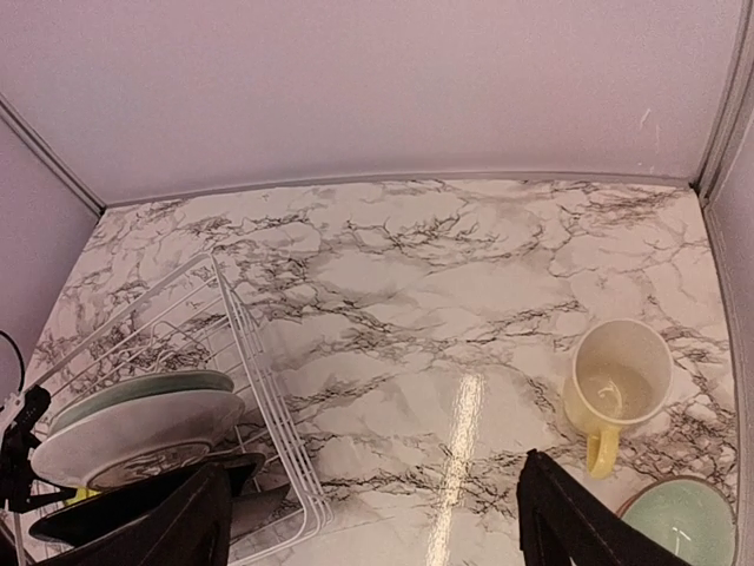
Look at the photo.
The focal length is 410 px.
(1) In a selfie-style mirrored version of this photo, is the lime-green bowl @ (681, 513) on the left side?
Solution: Yes.
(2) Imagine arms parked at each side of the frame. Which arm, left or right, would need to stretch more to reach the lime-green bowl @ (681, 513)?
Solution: Left.
